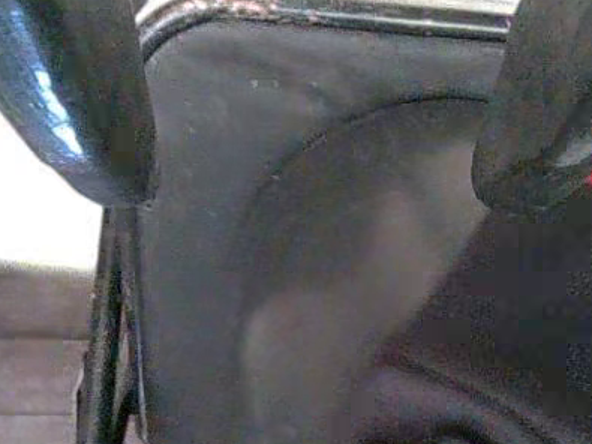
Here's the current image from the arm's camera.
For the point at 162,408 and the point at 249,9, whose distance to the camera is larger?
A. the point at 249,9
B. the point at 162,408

B

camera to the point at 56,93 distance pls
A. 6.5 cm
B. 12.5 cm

A

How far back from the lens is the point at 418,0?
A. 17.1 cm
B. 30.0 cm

B

